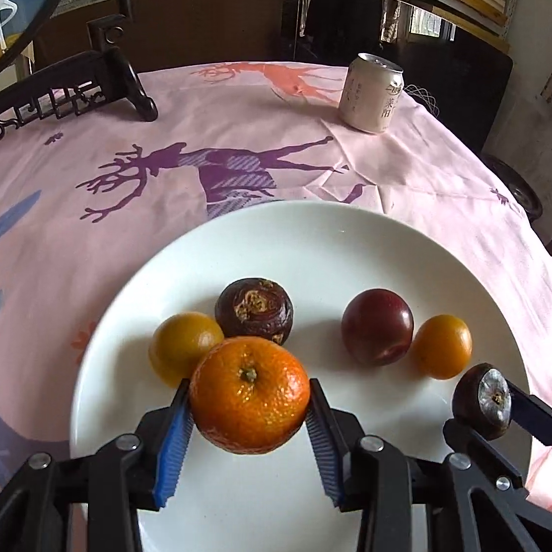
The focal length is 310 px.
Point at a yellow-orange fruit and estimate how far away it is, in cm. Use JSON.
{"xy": [185, 351], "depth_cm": 12.6}
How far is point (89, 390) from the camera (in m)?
0.120
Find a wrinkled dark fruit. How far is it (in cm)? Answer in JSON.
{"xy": [254, 312], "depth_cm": 14.7}
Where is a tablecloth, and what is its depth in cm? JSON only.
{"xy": [59, 201], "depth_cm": 21.1}
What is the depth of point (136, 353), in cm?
14.1
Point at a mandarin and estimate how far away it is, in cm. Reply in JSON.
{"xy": [249, 401], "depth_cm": 9.4}
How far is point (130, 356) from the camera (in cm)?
13.9
